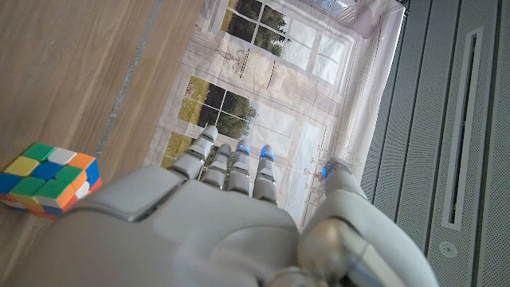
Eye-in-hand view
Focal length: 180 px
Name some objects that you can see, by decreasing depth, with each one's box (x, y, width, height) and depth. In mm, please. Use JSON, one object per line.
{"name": "gray perforated metal panel", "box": [361, 18, 45, 184], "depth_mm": 1563}
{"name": "gray perforated metal panel", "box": [374, 0, 56, 221], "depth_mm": 1387}
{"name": "gray perforated metal panel", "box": [397, 0, 62, 250], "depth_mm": 1226}
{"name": "printed plastic sheet", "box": [144, 0, 261, 227], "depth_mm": 719}

